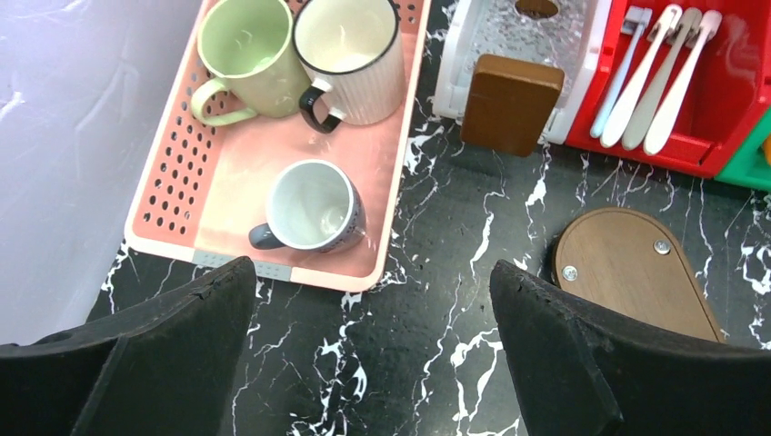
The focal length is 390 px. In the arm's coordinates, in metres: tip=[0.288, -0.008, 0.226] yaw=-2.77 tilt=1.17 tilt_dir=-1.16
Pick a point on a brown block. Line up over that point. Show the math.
Brown block: pixel (509, 102)
Where the gripper would land: (401, 310)
Error right in the picture ≈ 0.085 m
Error up in the picture ≈ 0.135 m
Picture right, in the arm's axes = (cos(yaw), sin(yaw)) = (cos(-2.77), sin(-2.77)) = (-0.932, -0.363)
Picture up, in the arm's axes = (-sin(yaw), cos(yaw)) = (0.363, -0.932)
Move = error right · picture right + error up · picture up = 0.085 · (-0.932, -0.363) + 0.135 · (0.363, -0.932) = (-0.030, -0.157) m
New position = tip + move = (0.288, -0.008) + (-0.030, -0.157) = (0.258, -0.165) m
Distance to move = √((-0.030)² + (-0.157)²) = 0.160 m
Lined up before the move (within 0.02 m)? 0.160 ≥ 0.02, so no
